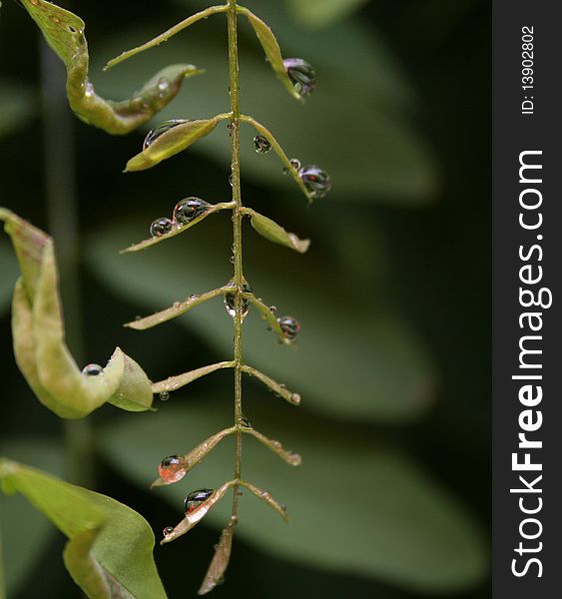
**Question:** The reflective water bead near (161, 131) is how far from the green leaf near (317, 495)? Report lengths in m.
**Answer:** 0.093 m

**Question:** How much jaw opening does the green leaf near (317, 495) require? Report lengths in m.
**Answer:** 0.020 m

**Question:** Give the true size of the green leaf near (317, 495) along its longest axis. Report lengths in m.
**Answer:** 0.054 m

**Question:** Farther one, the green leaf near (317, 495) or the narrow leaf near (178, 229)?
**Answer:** the green leaf

